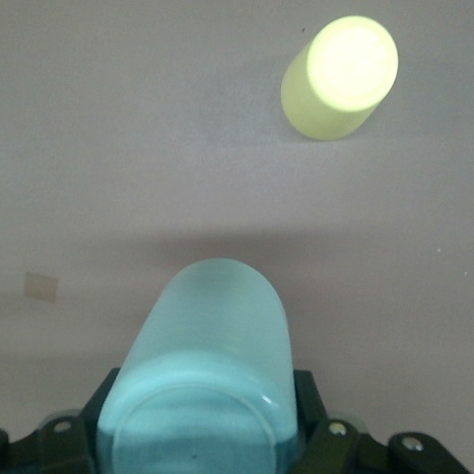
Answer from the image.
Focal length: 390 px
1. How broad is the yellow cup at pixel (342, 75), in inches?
Around 2.3 inches.
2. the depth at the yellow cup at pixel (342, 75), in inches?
Around 9.5 inches.
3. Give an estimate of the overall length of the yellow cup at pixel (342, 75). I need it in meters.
Around 0.096 meters.
